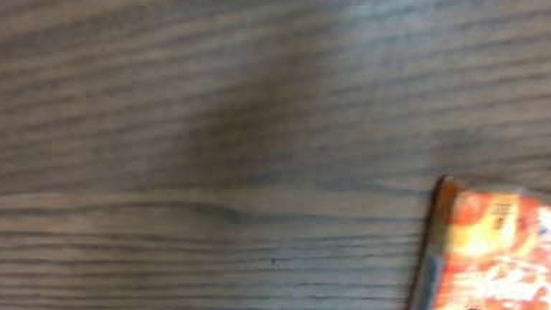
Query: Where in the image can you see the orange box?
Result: (508, 271)
